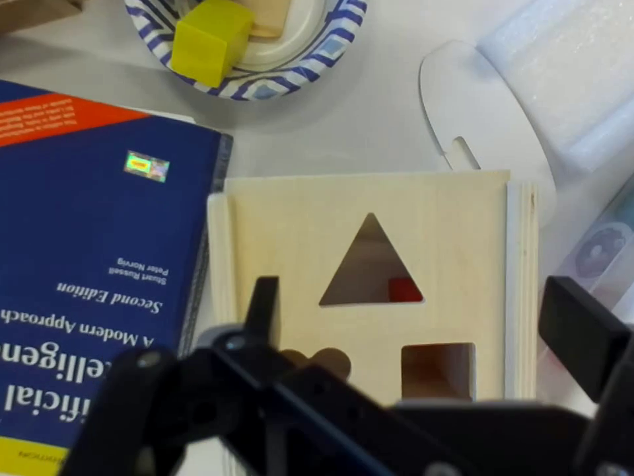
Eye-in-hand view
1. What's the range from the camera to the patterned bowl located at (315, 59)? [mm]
about 297 mm
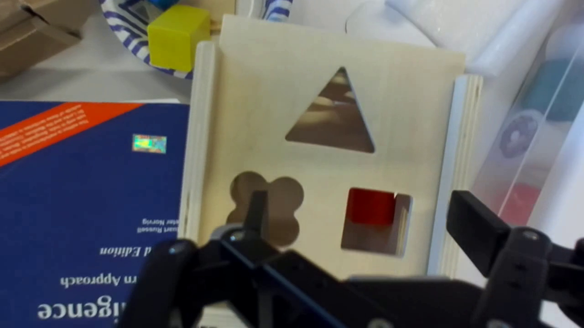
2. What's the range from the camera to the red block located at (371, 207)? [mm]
about 183 mm
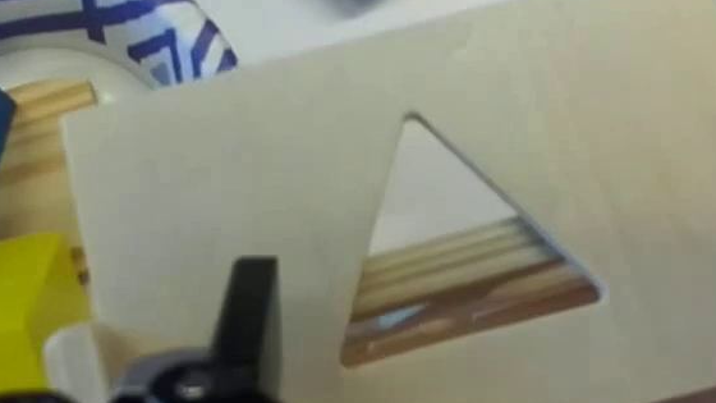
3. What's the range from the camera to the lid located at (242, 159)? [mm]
about 163 mm
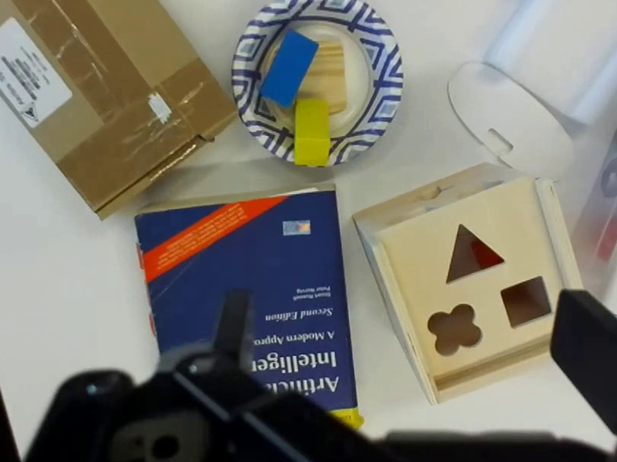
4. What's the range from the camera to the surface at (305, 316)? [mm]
about 527 mm
